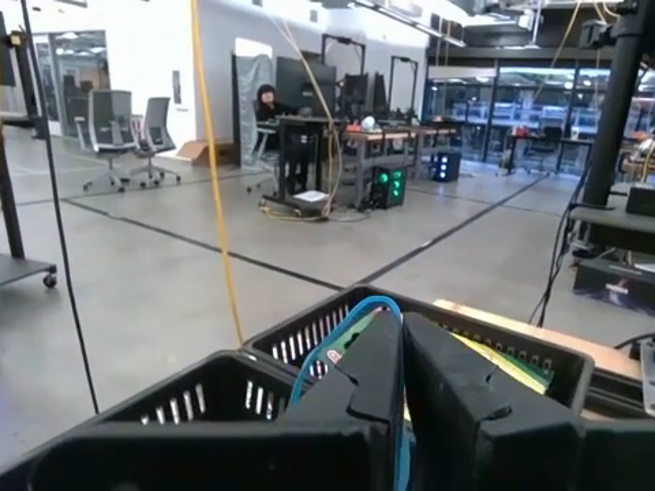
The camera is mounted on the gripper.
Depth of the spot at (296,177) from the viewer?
Its depth is about 4.75 m.
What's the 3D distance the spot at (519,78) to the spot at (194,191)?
Just about 4.36 m.
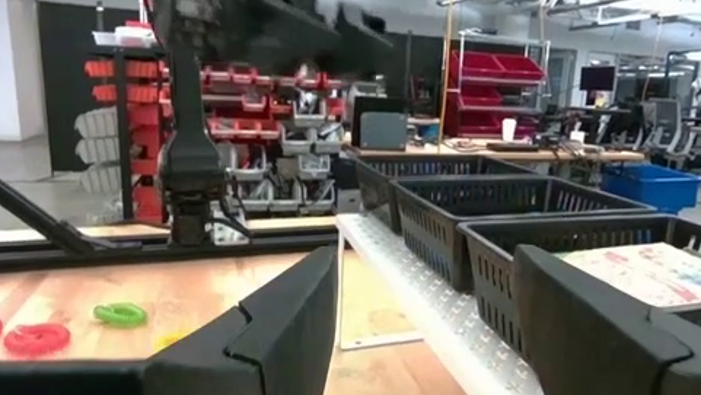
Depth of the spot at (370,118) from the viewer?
Its depth is about 2.29 m.
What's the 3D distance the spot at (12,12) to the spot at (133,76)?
Just about 3.22 m.
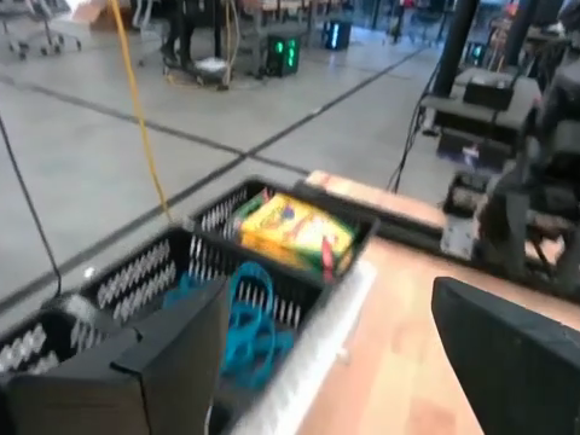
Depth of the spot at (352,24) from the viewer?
Its depth is about 5.86 m.
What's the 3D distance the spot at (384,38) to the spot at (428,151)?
Just about 3.83 m.
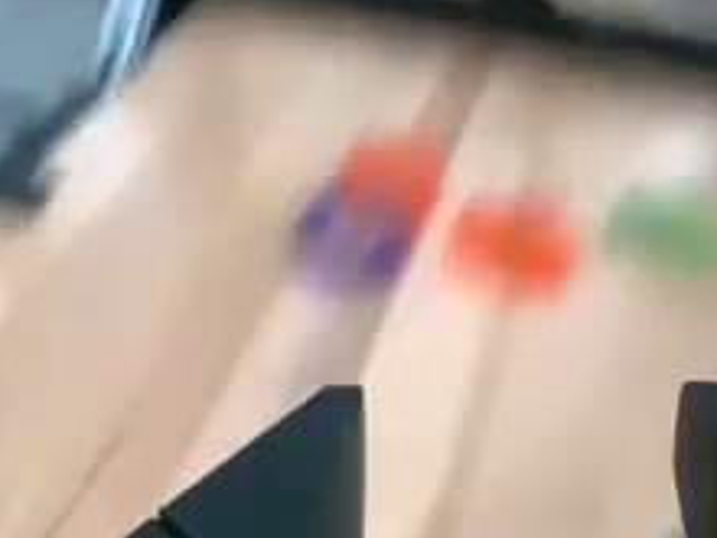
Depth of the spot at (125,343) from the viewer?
Its depth is about 0.40 m.
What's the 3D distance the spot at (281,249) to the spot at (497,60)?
Just about 0.22 m.
